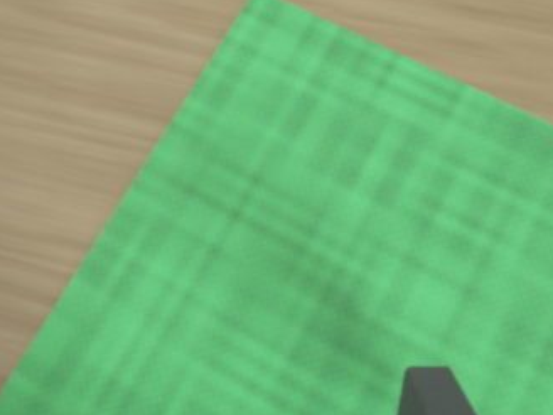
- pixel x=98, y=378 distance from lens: 14.1 centimetres.
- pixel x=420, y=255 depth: 15.3 centimetres.
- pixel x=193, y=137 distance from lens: 15.8 centimetres.
